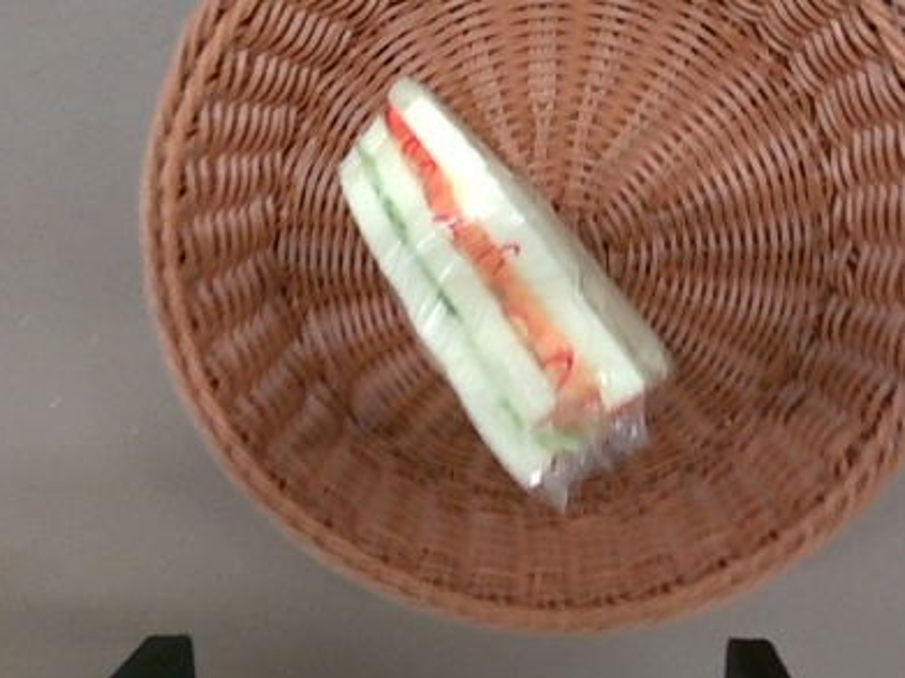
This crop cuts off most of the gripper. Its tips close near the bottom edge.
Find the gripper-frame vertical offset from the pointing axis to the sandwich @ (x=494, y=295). 2.1 inches up.
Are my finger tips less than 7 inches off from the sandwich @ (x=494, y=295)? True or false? True.
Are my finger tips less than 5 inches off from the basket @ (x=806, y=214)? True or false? False.
